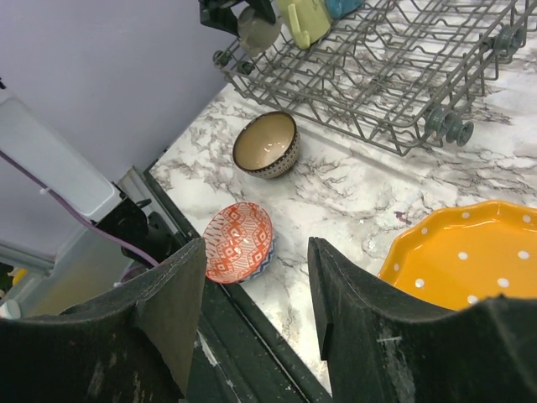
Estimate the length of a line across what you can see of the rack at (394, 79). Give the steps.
Physical size ~ 45.9 cm
Edges: (226, 78), (497, 78)
Apparent size = 497 - 226 = 271 px
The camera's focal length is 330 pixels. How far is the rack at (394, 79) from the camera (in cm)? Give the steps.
Distance = focal length * physical size / apparent size = 330 * 45.9 / 271 = 55.9 cm
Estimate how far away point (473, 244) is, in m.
0.309
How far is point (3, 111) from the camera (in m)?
0.358
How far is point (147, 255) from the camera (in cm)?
51.5
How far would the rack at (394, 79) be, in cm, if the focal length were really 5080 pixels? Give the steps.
Distance = focal length * physical size / apparent size = 5080 * 45.9 / 271 = 860.4 cm
